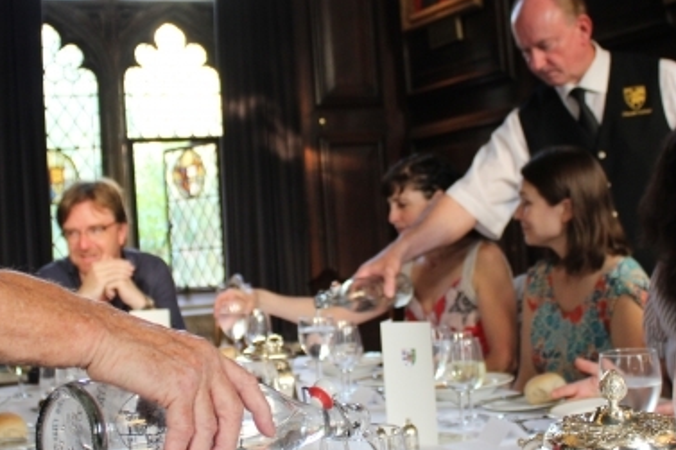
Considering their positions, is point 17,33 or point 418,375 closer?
point 418,375

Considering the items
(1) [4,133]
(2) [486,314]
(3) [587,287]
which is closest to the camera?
(3) [587,287]

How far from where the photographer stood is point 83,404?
1.09 m

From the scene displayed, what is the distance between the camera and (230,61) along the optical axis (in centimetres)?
678

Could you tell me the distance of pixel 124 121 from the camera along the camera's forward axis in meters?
7.52

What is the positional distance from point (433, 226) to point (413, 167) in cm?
48

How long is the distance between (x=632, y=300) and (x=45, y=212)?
4.10 meters

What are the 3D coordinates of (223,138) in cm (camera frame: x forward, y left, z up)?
(685, 69, 51)

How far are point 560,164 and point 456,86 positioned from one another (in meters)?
3.03

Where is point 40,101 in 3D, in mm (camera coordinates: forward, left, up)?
(6367, 1658, 689)

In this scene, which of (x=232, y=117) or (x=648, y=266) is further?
(x=232, y=117)

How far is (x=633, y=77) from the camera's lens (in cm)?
395

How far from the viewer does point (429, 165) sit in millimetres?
4351

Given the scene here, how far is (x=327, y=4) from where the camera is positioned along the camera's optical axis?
6.71m

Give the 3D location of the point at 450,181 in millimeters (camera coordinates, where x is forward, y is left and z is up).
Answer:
(4352, -427, 163)

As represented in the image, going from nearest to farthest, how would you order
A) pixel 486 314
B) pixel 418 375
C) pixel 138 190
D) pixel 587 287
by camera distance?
pixel 418 375
pixel 587 287
pixel 486 314
pixel 138 190

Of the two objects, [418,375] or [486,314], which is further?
[486,314]

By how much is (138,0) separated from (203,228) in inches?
61.7

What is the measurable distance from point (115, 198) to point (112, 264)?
0.35m

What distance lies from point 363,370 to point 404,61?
367cm

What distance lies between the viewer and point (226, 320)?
11.6ft

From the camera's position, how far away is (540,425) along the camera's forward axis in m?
2.23

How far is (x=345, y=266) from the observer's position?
6.84m
